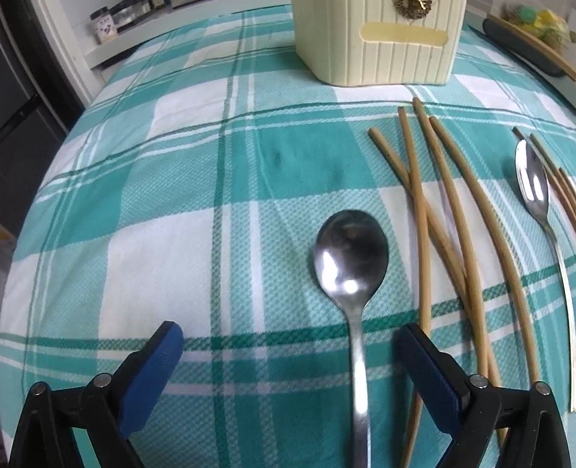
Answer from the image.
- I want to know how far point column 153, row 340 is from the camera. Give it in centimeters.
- 8.9 cm
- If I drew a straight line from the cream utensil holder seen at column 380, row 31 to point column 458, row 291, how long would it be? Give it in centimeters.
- 20.7 cm
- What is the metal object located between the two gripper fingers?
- It is a spoon.
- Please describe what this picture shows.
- A gripper with two blue-padded fingers is positioned over a table with a checked cloth, on which metal spoons, thin wooden sticks and a cream container are placed.
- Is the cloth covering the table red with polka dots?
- No, the cloth is teal and white with a checked pattern.
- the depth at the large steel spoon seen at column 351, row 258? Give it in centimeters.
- 11.5 cm
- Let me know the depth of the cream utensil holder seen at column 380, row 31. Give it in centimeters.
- 16.4 cm
